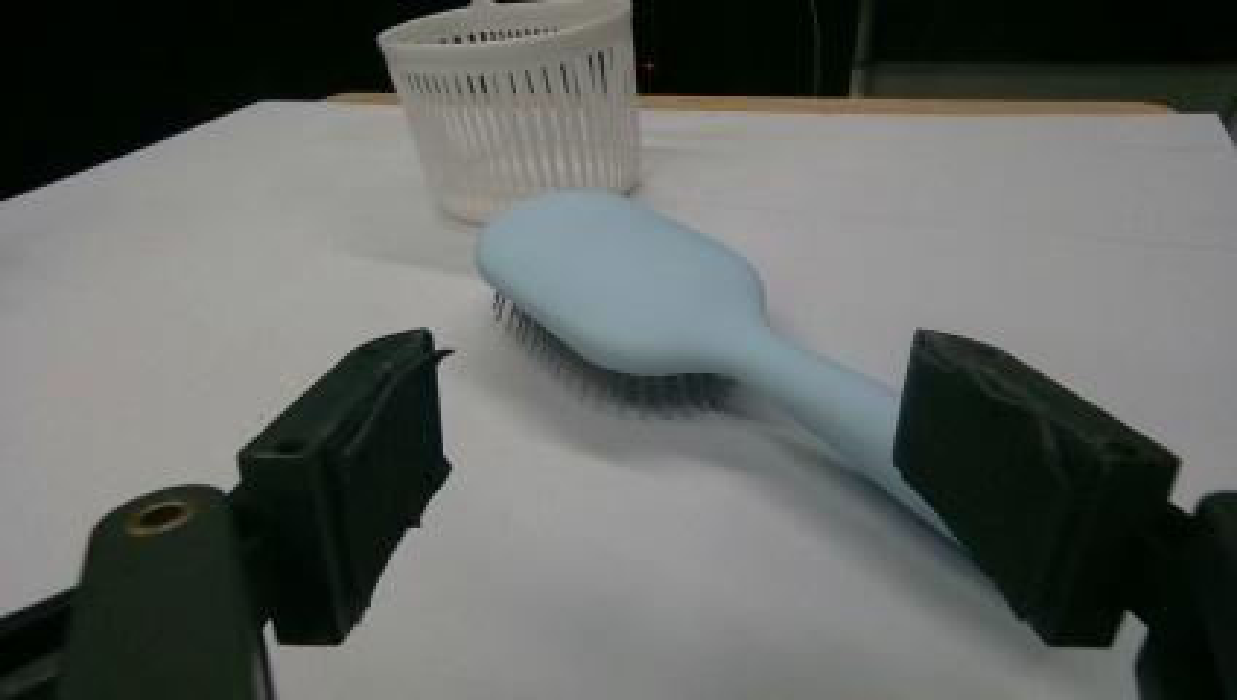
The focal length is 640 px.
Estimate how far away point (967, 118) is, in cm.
38.7
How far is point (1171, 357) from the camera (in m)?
0.196
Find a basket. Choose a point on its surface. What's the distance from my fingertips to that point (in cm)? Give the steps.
Where the fingertips would meet: pixel (667, 386), depth ≈ 11.2 cm
Basket: pixel (512, 74), depth ≈ 28.7 cm
Ahead = object depth - fingertip depth = 28.7 - 11.2 = 17.5 cm
Right of the fingertips ≈ -5.7 cm
Down from the fingertips ≈ -13.2 cm
Total distance = √(ahead² + right² + down²) = √(17.5² + (-5.7)² + (-13.2)²) = 22.6 cm
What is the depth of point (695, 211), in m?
0.329
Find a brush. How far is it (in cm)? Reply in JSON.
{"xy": [628, 296], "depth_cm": 20.0}
